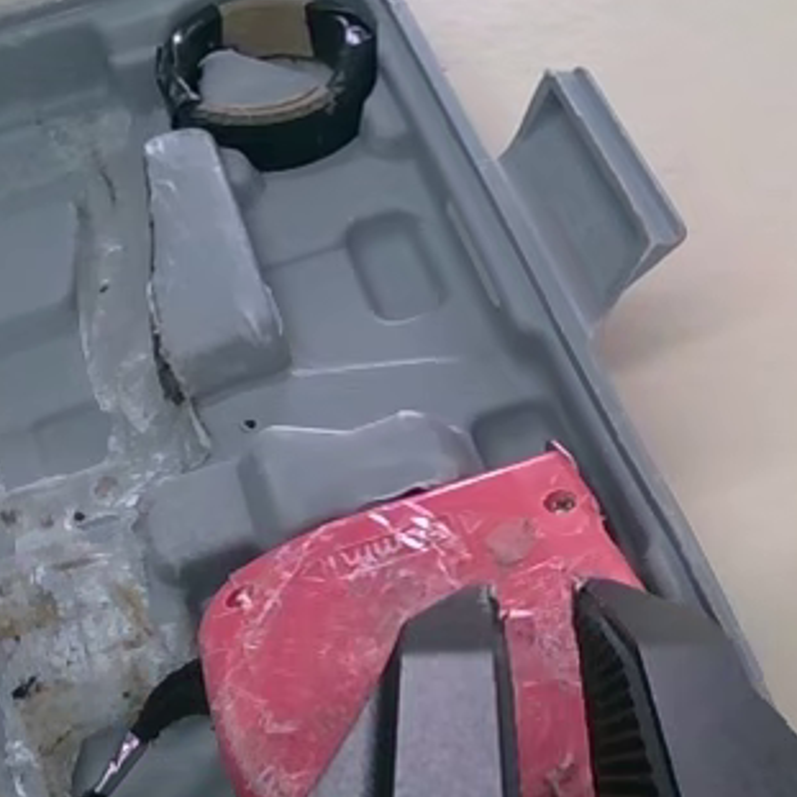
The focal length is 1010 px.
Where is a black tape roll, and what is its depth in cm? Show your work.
Location: (295, 131)
Edges: (160, 83), (372, 83)
Apparent span = 372 − 160 = 212 px
True span ≈ 4.3 cm
Depth = focal length × true span ÷ apparent span = 1010 × 4.3 ÷ 212 = 20.5 cm
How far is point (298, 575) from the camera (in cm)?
14.0
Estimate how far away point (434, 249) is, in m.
0.194
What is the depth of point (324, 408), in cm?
17.7
